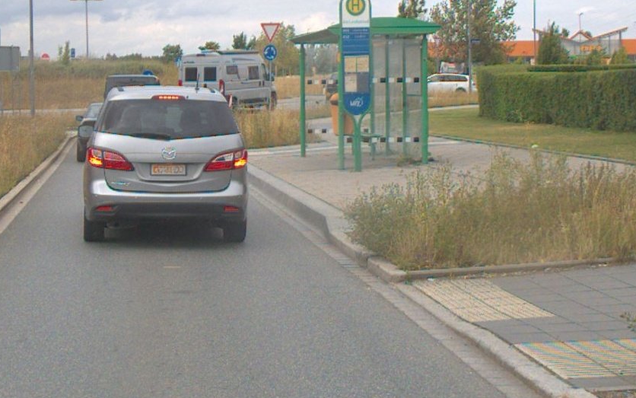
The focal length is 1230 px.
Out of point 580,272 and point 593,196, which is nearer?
point 580,272

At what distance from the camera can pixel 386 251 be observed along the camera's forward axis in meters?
11.2

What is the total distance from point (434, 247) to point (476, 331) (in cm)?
278

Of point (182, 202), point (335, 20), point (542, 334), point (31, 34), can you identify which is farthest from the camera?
point (31, 34)

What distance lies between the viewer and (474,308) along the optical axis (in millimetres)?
9031

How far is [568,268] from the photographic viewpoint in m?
10.5

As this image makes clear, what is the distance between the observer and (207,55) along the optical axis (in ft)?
159

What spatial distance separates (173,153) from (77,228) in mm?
2658

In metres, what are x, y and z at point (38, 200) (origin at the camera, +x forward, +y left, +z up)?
(17.94, 4.12, -0.03)

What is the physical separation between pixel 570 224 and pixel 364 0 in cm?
1038

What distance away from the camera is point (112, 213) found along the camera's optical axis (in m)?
12.1

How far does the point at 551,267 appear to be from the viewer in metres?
10.4

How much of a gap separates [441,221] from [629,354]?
3.87m

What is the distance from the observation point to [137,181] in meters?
12.1

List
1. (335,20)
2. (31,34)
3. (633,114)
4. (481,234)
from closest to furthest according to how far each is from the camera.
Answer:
(481,234)
(335,20)
(633,114)
(31,34)

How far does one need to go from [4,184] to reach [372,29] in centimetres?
673

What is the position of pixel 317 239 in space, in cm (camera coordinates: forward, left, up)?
(1358, 1, -42)

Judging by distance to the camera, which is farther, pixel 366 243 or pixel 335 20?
pixel 335 20

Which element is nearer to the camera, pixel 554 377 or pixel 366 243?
pixel 554 377

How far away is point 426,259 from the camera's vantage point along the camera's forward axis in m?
10.7

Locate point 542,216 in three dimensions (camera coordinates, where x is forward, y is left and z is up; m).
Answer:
(11.26, -1.99, -0.14)

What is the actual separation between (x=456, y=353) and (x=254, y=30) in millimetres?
38907

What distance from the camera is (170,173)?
12173mm
